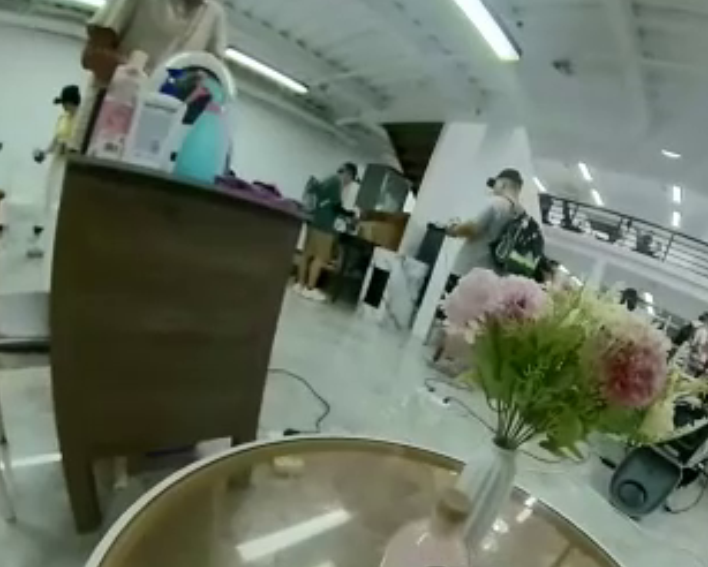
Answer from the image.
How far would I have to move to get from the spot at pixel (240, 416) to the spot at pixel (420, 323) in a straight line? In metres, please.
3.069 metres
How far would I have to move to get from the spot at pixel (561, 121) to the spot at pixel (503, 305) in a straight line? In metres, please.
4.096 metres
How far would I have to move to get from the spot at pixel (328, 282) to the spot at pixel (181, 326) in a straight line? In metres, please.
3.785 metres
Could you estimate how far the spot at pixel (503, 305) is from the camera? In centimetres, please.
30.7 centimetres
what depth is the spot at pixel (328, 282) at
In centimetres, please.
447.2 centimetres
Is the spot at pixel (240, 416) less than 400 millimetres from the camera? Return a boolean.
False
